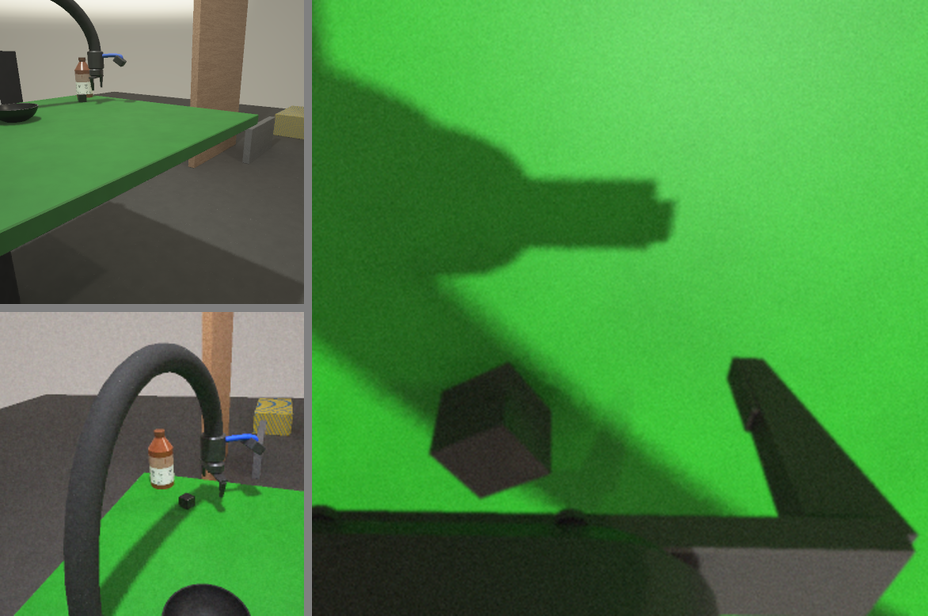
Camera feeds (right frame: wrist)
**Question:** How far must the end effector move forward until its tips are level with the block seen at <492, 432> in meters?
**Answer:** ~0.022 meters.

